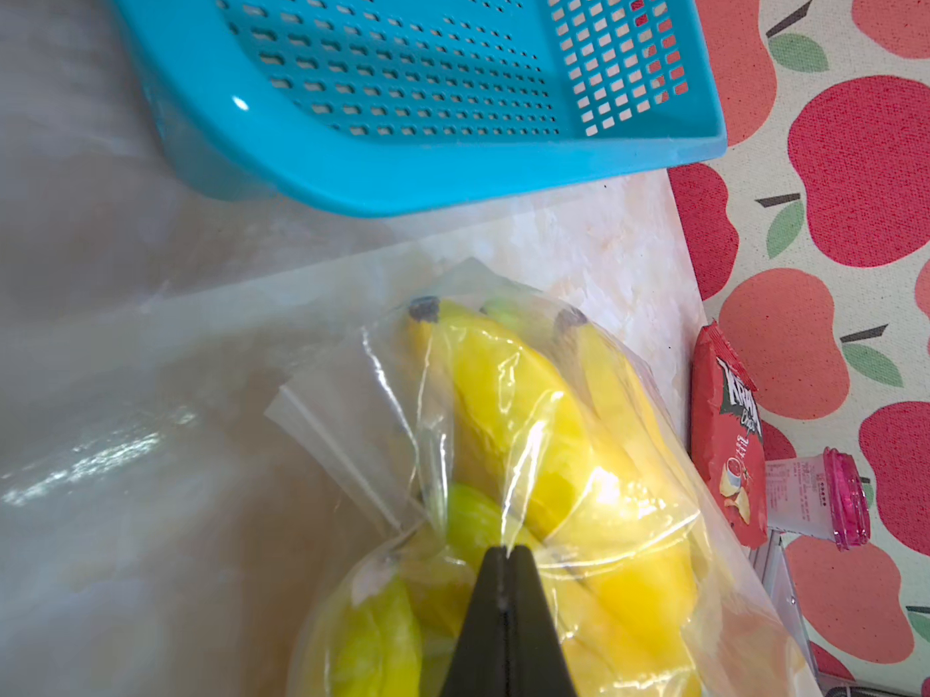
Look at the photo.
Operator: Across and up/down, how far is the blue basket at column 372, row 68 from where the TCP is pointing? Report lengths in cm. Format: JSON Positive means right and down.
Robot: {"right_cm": -6.6, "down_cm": -9.0}
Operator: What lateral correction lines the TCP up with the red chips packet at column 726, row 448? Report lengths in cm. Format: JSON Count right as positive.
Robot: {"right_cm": 21.7}
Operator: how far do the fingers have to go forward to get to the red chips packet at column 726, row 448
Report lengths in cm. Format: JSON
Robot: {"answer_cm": 27.5}
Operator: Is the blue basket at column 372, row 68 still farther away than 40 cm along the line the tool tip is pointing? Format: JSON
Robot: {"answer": false}
